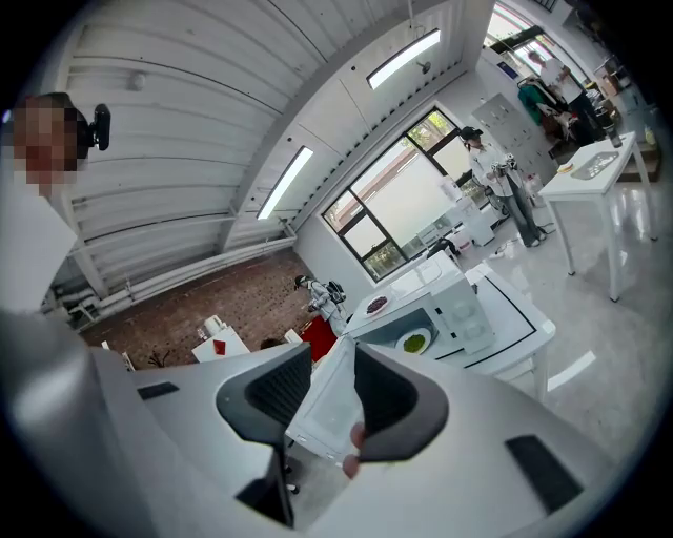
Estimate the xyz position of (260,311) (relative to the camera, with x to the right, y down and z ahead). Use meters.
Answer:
(-1.367, 0.770, 2.634)

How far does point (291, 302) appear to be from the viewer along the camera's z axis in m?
3.23

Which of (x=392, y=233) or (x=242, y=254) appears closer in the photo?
(x=242, y=254)

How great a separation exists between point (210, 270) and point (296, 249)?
2292mm

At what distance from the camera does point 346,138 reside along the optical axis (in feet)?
7.60

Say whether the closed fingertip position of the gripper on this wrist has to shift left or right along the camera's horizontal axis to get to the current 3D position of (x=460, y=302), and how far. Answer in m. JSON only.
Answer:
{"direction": "right", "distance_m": 0.329}

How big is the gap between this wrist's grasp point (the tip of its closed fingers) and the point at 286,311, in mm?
3167

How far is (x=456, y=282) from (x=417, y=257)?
3212 mm

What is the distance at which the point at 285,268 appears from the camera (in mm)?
3646

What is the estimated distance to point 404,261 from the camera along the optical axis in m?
3.51

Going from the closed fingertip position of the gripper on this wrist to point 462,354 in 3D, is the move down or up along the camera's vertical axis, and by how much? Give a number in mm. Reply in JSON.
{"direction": "down", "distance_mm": 222}

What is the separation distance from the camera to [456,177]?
2.52 meters

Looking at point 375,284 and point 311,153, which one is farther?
point 375,284

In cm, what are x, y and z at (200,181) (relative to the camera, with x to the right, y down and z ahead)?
(-151.8, -97.8, 130.9)

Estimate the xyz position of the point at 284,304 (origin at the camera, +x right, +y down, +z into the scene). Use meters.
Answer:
(-1.052, 0.719, 3.079)

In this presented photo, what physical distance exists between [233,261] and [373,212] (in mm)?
3070

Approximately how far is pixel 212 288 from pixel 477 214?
4.61m

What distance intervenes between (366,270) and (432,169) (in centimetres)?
273.9

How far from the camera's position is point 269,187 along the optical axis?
227.3 cm

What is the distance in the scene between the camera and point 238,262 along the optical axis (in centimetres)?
277.9

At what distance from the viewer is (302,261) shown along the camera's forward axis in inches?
165.73

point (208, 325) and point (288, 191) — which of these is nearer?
point (208, 325)

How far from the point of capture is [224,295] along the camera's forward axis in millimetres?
2314

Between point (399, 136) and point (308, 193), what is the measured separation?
2.33 meters

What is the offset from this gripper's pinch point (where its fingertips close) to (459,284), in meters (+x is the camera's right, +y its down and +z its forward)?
(0.314, -0.014, 0.232)
